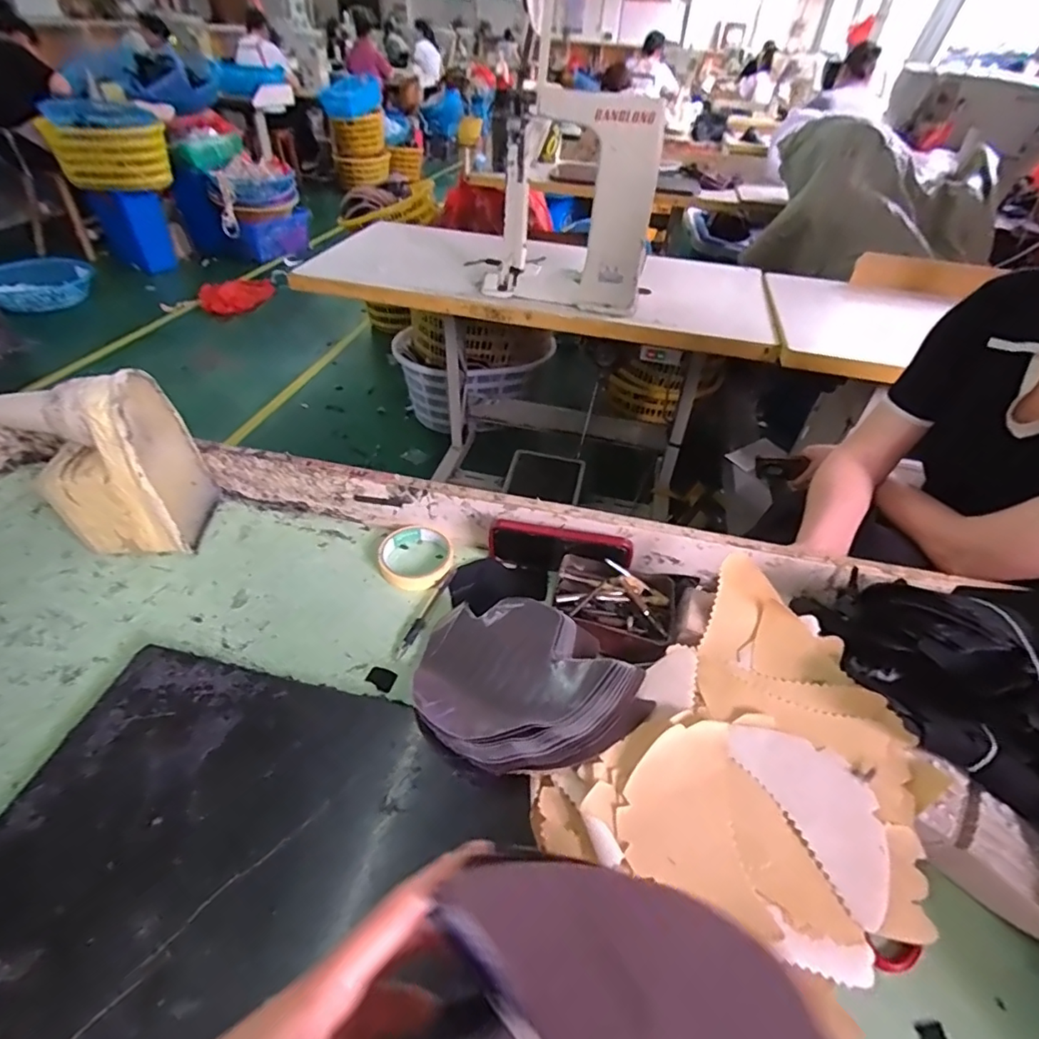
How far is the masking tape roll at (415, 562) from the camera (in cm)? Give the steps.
Edges: (376, 558), (453, 558)
Actual span parallel to the image plane ≈ 9.2 cm
Span in pixels = 453 - 376 = 77 px
Focal length ≈ 530 px
Depth = focal length · actual span / span in pixels = 530 · 9.2 / 77 = 63.3 cm
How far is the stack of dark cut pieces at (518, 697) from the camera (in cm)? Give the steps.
Edges: (413, 707), (652, 707)
Actual span parallel to the image plane ≈ 22.2 cm
Span in pixels = 652 - 413 = 239 px
Depth = focal length · actual span / span in pixels = 530 · 22.2 / 239 = 49.2 cm
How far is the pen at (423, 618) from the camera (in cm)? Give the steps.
Edges: (453, 572), (395, 659)
Actual span parallel to the image plane ≈ 11.5 cm
Span in pixels = √((453 - 395)² + (659 - 572)²) = 105 px
Depth = focal length · actual span / span in pixels = 530 · 11.5 / 105 = 58.0 cm
